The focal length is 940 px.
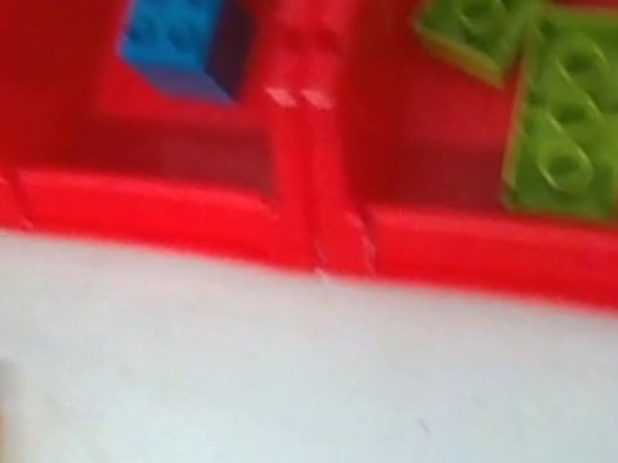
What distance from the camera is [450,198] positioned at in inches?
12.10

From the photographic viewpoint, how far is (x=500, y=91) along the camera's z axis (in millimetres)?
310

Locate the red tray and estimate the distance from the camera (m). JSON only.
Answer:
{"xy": [177, 210], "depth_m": 0.291}

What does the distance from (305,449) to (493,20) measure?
0.149 metres

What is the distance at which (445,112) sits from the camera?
314mm

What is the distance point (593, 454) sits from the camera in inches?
11.18

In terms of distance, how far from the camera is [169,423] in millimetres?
321

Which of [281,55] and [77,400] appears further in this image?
[77,400]

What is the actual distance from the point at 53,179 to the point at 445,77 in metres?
0.134

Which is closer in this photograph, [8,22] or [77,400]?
[8,22]

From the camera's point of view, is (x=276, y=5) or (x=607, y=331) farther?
(x=276, y=5)

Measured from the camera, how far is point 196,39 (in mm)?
302

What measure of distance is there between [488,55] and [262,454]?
14.8 centimetres

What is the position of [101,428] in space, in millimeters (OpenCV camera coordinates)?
(-74, 70, 327)

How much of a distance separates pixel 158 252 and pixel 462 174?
0.111 m

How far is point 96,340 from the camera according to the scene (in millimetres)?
336

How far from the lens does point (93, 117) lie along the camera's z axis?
0.351 meters

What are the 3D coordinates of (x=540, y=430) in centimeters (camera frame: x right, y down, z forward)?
(6.9, 5.9, 28.9)
